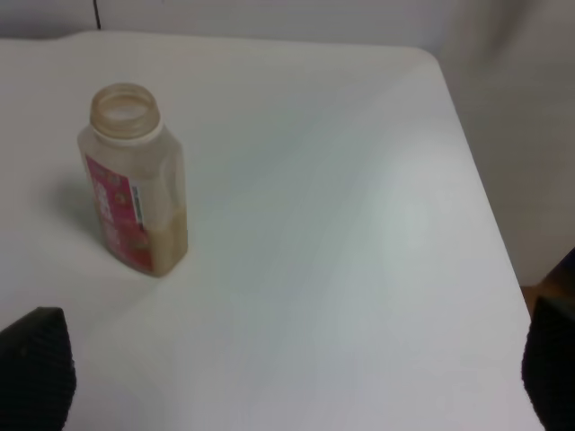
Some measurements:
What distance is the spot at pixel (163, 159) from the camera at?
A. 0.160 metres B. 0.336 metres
B
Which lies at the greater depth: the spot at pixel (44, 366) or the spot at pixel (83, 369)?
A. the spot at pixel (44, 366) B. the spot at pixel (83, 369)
B
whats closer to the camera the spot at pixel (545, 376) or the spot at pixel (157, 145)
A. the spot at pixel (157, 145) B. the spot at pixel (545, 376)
B
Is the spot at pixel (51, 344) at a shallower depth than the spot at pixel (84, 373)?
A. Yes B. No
A
